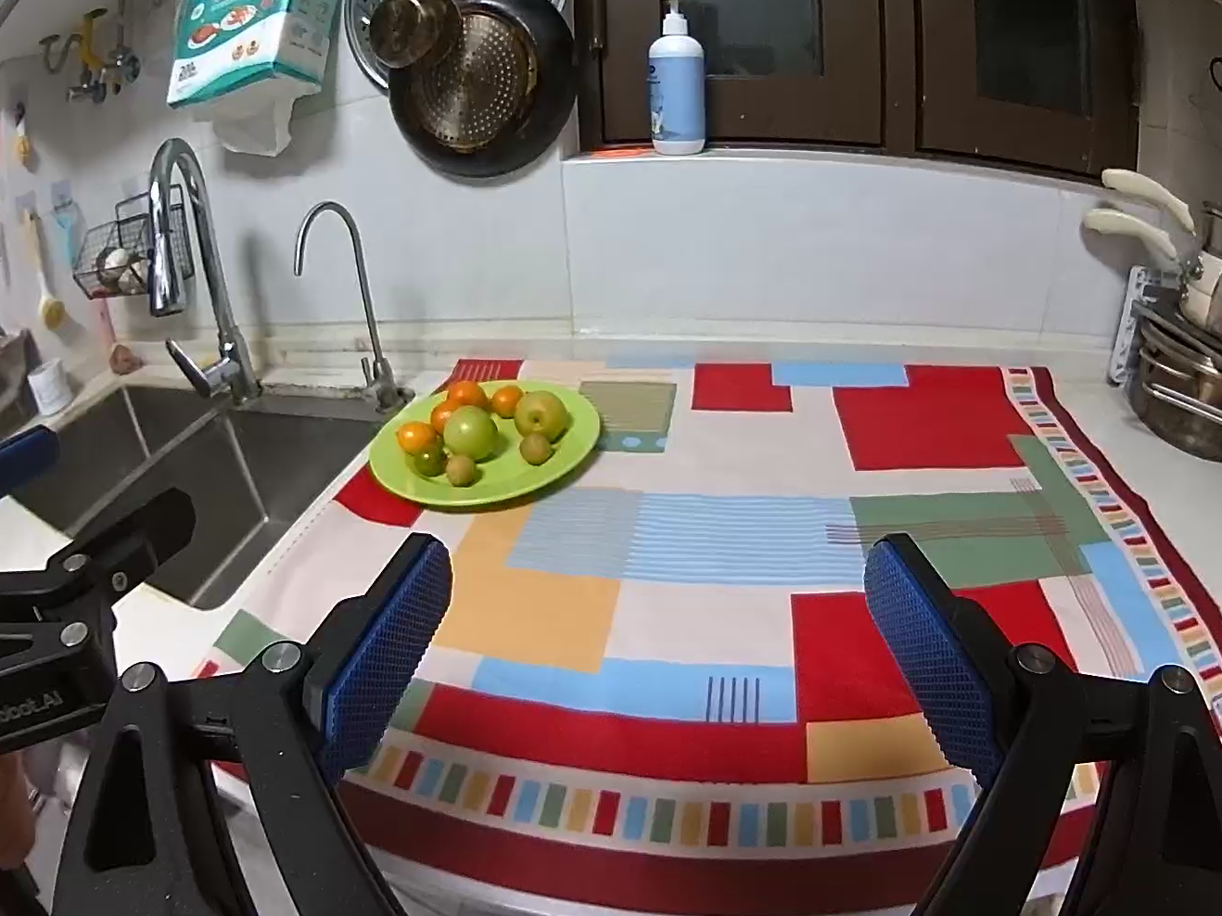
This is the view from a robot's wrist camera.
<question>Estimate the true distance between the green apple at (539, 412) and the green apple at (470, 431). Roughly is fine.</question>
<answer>around 7 centimetres</answer>
